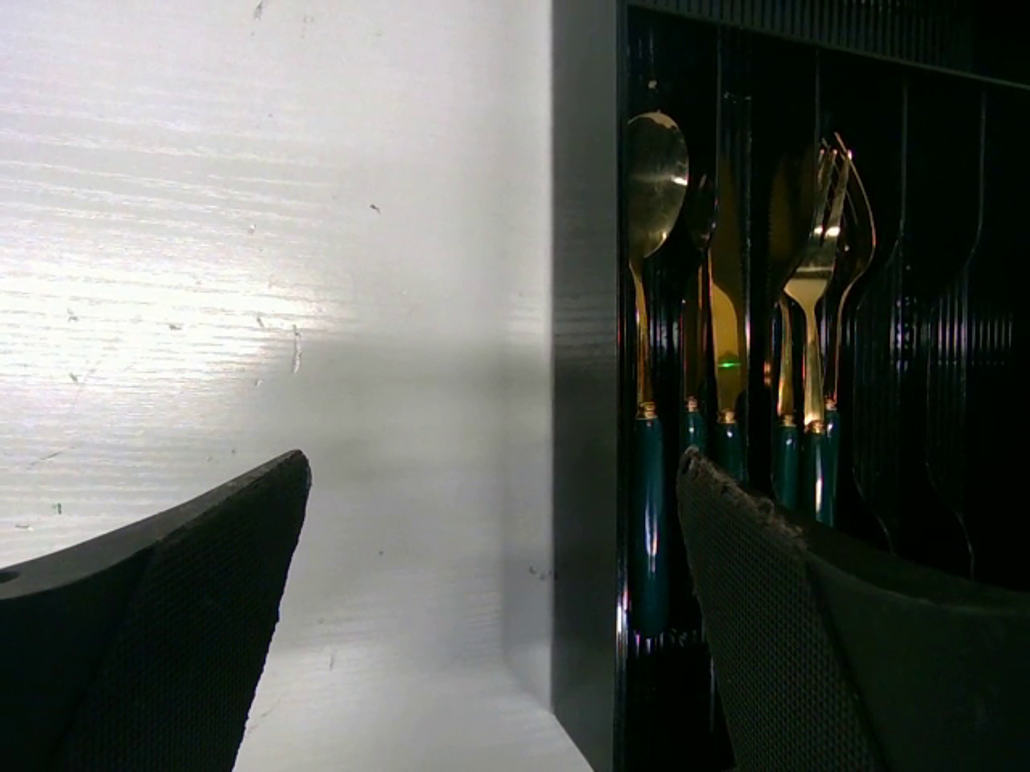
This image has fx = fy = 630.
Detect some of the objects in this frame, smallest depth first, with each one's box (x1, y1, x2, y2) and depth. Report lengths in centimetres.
- gold spoon: [628, 113, 689, 417], 20.4 cm
- black cutlery tray: [555, 0, 1030, 770], 24.5 cm
- gold knife: [708, 154, 747, 479], 24.6 cm
- gold fork: [784, 138, 850, 524], 25.3 cm

